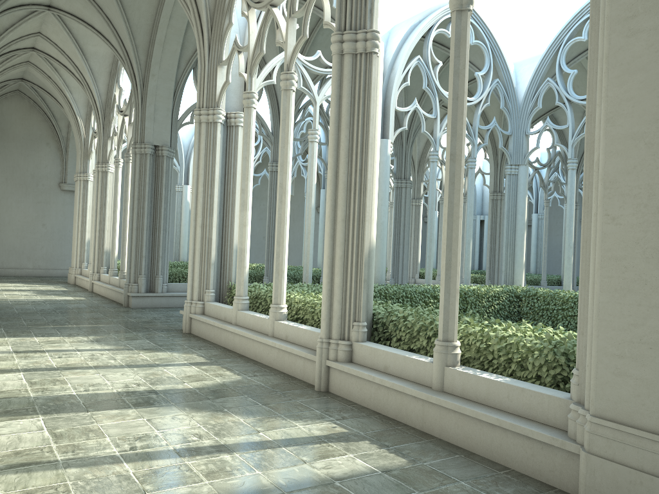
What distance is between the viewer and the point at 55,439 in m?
4.50

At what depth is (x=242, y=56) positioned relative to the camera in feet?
31.3

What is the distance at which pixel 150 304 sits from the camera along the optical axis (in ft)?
46.5

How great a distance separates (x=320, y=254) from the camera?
74.2ft

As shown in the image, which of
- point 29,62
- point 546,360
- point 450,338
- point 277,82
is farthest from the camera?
point 29,62

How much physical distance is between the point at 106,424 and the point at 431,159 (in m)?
10.2

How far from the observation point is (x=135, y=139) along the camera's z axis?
14.3 meters

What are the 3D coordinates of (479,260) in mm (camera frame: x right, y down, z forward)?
(8766, 807, 33294)

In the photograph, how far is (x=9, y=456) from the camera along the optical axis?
4097mm

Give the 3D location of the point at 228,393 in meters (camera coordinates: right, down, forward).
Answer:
(-1.09, 1.58, 6.15)

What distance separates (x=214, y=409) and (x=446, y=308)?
7.94 feet

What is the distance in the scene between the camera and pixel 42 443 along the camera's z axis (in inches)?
173

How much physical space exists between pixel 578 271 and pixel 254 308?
27486mm

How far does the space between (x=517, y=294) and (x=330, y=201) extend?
8.47 metres

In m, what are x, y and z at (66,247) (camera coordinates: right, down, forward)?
(-11.54, 0.01, 25.05)

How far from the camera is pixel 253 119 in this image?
30.0 ft

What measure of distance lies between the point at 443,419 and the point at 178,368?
3.77 meters

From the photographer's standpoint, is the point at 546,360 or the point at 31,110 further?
the point at 31,110

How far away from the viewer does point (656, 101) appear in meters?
3.43

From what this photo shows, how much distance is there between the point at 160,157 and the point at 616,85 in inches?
488

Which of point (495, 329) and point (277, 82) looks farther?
point (277, 82)

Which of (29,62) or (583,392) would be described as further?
(29,62)

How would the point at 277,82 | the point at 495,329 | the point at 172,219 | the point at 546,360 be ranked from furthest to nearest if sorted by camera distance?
the point at 172,219, the point at 277,82, the point at 495,329, the point at 546,360
